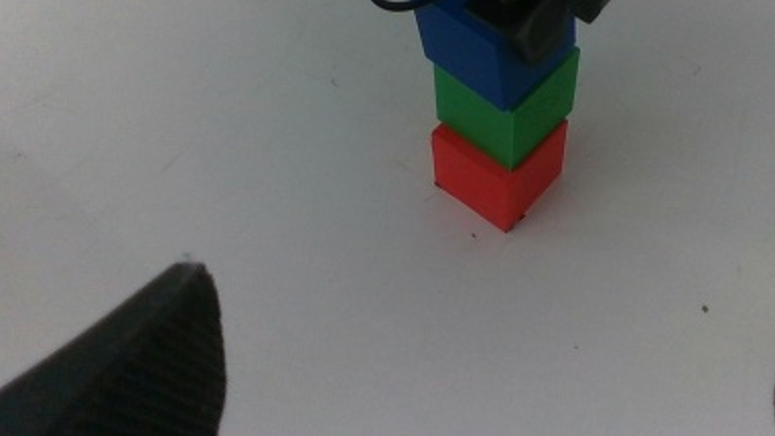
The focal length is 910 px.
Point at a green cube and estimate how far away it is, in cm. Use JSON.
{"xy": [504, 132], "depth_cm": 41.5}
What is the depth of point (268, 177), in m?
0.500
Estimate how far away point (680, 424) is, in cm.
41.7
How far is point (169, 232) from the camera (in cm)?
48.1
